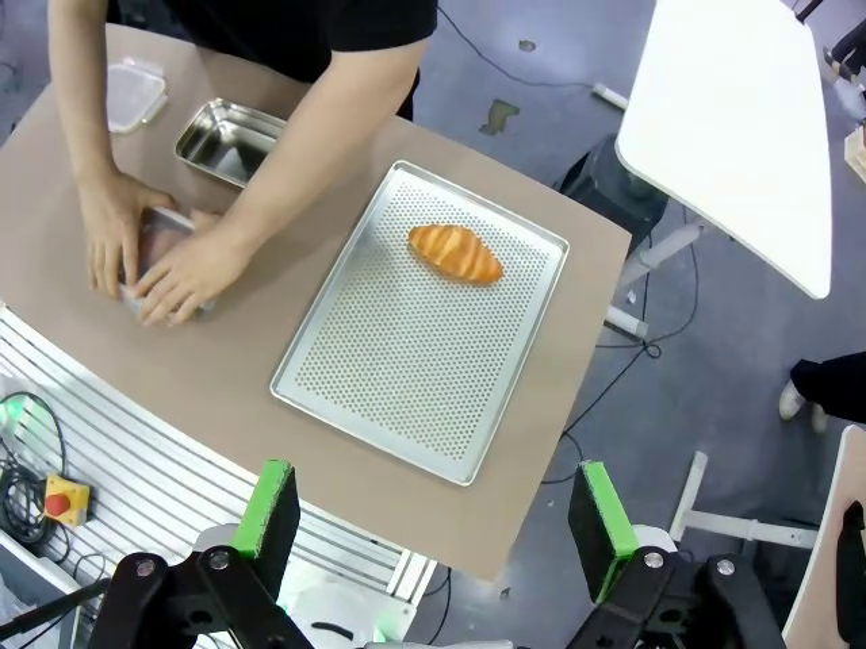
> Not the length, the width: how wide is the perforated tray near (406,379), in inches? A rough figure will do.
around 12 in
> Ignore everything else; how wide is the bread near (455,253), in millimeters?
around 75 mm
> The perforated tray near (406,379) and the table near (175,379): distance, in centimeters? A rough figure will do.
around 34 cm
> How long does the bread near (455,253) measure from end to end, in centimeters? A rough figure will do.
around 13 cm
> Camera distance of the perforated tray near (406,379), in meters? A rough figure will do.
around 0.68 m
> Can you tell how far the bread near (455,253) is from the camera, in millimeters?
around 677 mm
